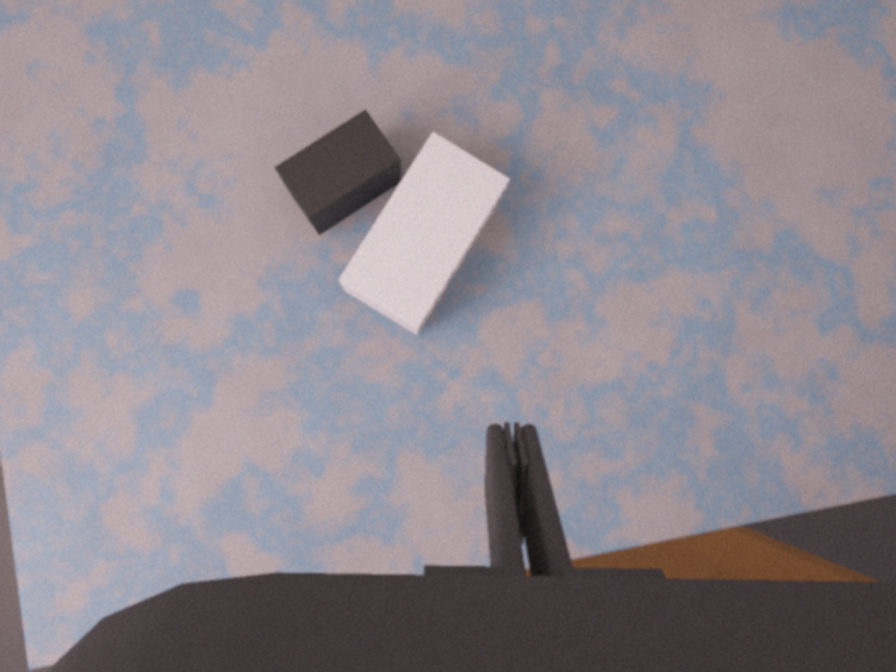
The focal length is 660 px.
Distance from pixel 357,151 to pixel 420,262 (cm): 9.8 centimeters
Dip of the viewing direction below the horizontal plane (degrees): 84°
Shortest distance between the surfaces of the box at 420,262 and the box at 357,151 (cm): 0.9 centimeters
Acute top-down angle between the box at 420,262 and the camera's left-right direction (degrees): 59°
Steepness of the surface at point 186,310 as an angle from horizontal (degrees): 0°
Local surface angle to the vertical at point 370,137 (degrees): 90°
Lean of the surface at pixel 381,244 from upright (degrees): 90°
